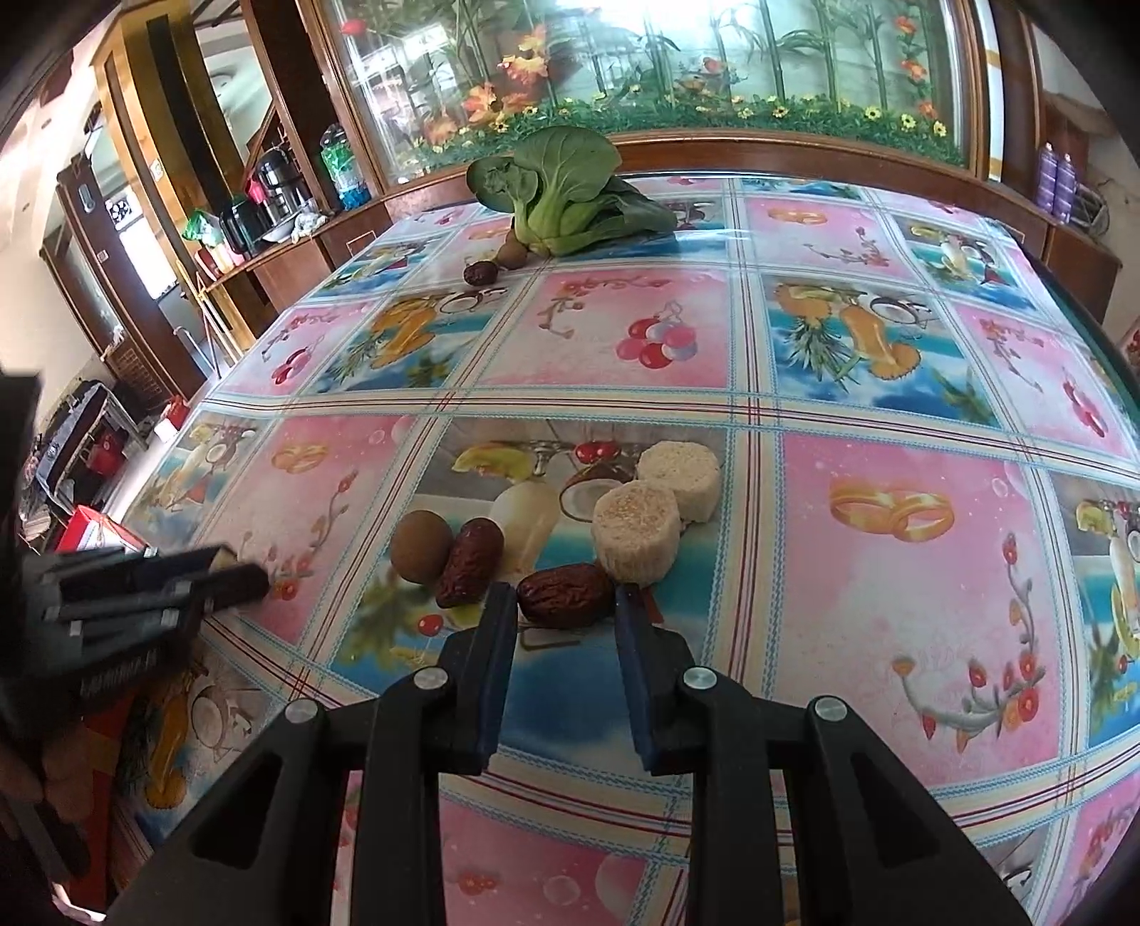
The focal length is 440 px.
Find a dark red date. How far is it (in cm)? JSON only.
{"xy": [565, 604], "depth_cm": 11.6}
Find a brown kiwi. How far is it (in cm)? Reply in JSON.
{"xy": [422, 545], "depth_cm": 13.4}
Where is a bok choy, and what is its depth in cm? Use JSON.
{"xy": [563, 193], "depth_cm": 25.6}
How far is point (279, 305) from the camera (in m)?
1.28
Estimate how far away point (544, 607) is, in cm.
11.7
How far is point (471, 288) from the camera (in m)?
0.29
